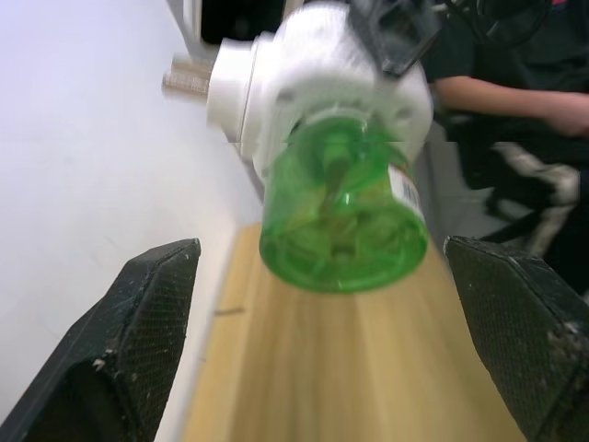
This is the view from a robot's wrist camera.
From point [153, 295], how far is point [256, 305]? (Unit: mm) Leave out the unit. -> 408
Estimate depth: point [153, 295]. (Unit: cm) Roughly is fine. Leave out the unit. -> 7
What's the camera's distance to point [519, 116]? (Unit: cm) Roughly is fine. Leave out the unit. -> 86
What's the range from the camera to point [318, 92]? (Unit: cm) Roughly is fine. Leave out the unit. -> 11
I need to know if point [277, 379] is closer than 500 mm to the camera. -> Yes
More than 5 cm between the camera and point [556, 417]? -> Yes
